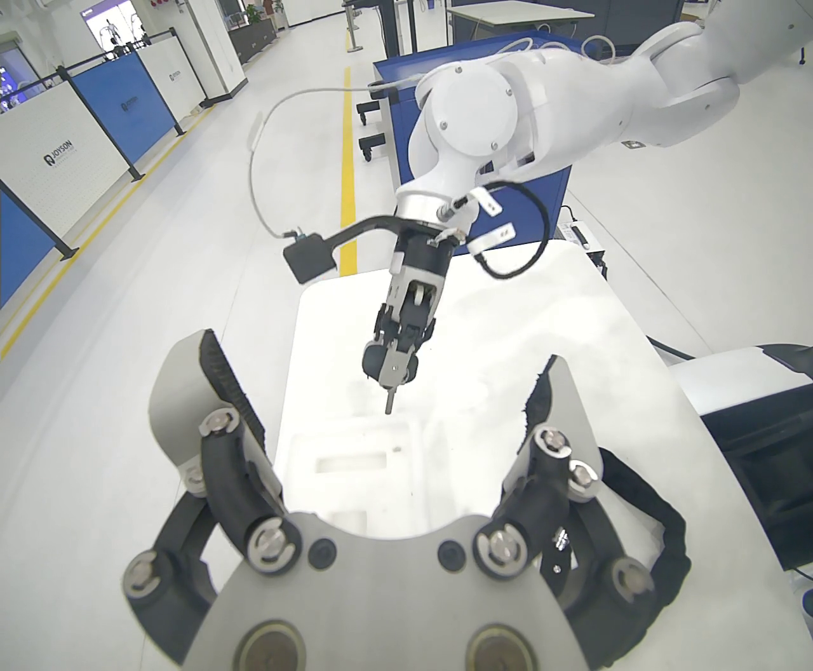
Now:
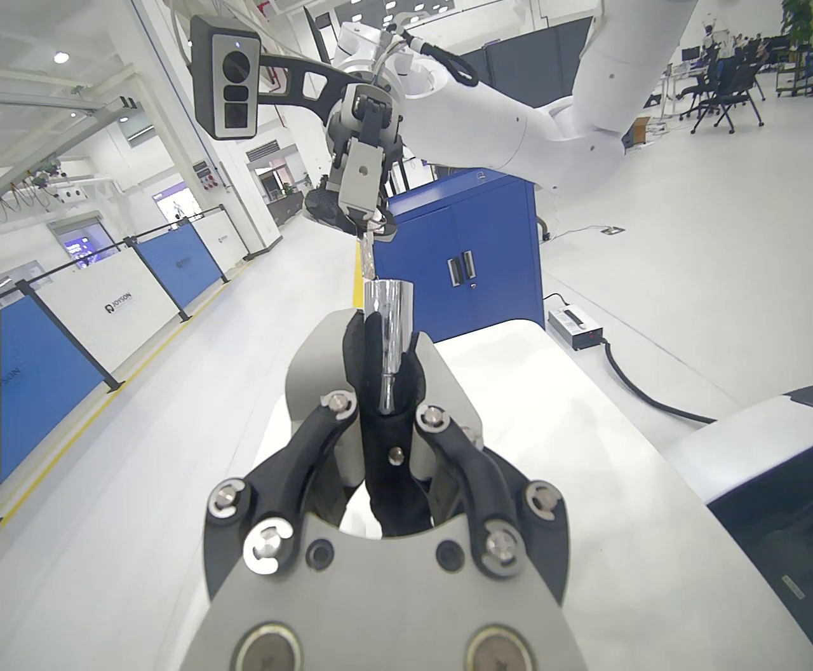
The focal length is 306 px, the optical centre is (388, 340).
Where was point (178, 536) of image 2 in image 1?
hidden
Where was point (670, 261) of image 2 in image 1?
[681, 191]
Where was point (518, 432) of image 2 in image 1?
[562, 355]
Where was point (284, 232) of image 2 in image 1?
[249, 74]
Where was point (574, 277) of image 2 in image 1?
[585, 190]
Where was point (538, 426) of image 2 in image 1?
[581, 352]
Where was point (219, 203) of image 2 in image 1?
[169, 26]
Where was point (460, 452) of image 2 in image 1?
on the gripper
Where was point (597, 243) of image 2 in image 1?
[615, 156]
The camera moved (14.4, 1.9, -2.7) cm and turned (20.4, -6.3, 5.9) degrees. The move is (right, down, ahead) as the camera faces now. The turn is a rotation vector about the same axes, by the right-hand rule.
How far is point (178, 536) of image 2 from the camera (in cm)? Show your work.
Same point in image 1: hidden, so can't triangulate
Depth by eye: about 120.4 cm
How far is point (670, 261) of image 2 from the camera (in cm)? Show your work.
Same point in image 1: (681, 191)
Lens distortion: too large to triangulate
Depth by eye: about 164.4 cm
